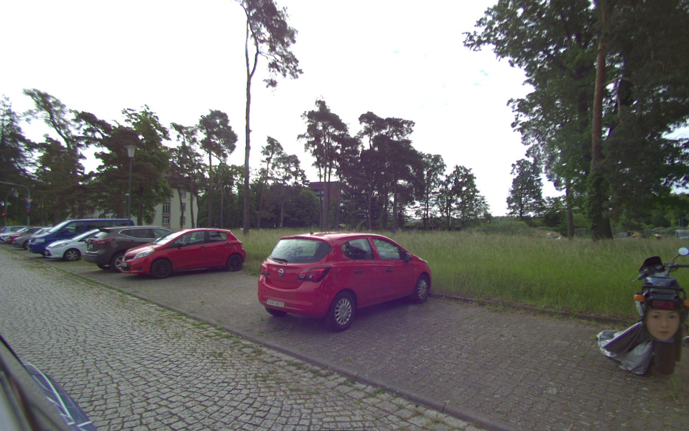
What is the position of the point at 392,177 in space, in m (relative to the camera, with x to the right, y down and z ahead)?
(9.08, -6.07, 60.51)

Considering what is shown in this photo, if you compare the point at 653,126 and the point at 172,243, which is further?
the point at 653,126

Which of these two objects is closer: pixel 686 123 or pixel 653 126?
pixel 653 126

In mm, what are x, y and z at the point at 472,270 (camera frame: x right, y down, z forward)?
(3037, 1250, 8146)

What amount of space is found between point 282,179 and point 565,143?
6130 centimetres

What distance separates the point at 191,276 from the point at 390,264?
7.53 meters

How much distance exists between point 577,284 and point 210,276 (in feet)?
32.3

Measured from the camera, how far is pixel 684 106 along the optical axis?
52.3 ft

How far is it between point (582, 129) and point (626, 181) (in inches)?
410

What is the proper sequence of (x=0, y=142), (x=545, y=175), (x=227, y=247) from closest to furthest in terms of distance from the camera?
1. (x=227, y=247)
2. (x=545, y=175)
3. (x=0, y=142)

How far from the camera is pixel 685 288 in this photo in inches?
131

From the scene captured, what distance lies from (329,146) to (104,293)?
43.7 m

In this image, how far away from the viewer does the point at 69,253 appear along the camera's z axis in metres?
16.4

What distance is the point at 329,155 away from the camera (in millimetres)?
50225

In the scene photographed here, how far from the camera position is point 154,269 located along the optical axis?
1060cm

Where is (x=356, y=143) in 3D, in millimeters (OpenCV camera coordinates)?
(2707, -10574, 54952)

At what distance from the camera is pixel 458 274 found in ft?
27.2

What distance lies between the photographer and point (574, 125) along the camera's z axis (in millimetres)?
24428

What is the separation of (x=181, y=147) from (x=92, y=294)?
71189mm

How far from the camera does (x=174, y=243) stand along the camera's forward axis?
11123 millimetres

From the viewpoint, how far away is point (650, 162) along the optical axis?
17.7 meters

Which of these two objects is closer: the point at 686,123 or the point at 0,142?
the point at 686,123

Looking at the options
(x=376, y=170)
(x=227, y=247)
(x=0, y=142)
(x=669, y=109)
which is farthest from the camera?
(x=0, y=142)
